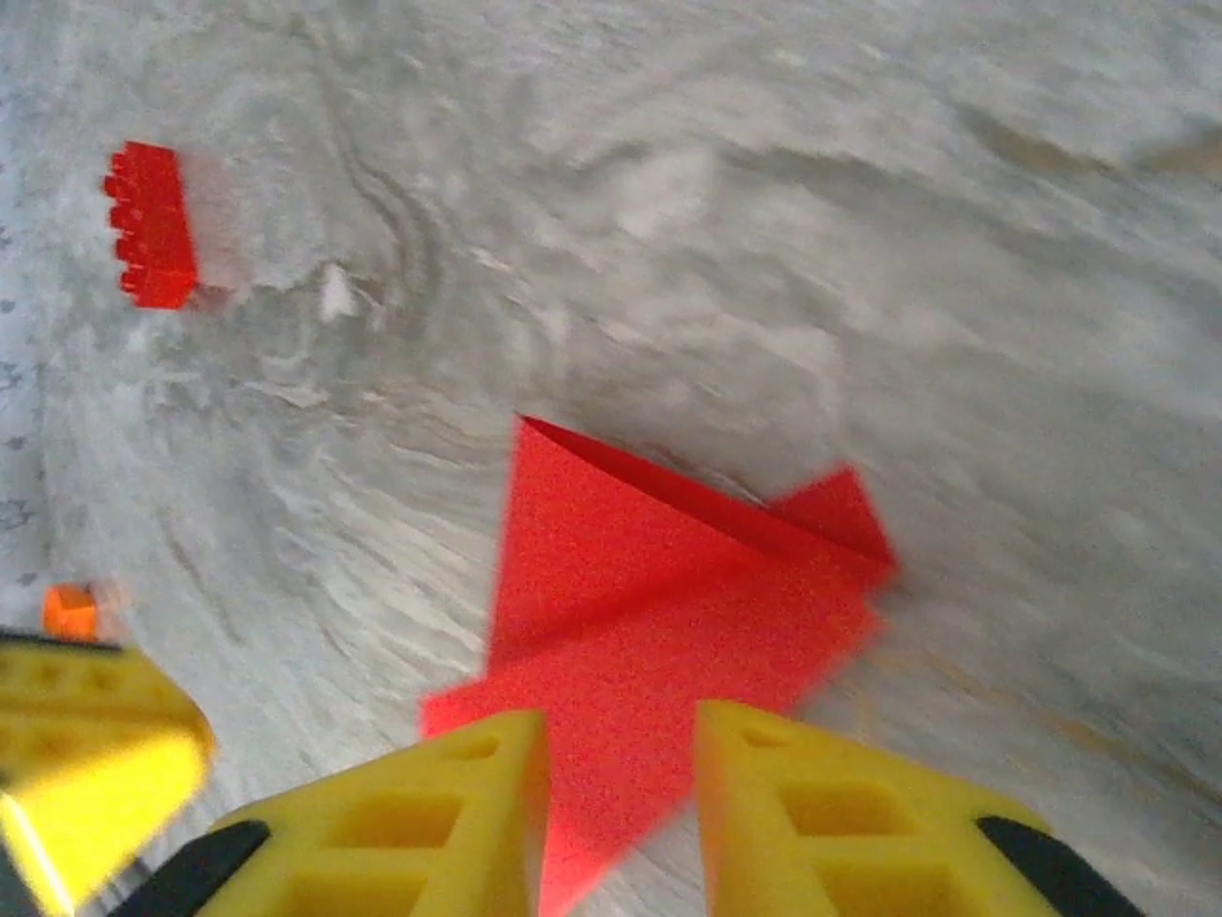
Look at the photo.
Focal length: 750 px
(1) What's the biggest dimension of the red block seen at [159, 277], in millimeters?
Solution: Approximately 71 millimeters.
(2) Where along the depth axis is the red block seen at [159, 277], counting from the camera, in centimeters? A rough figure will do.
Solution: Approximately 31 centimeters.
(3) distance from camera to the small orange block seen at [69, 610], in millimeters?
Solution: Approximately 497 millimeters.
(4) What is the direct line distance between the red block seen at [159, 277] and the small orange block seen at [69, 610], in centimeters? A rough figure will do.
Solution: Approximately 31 centimeters.
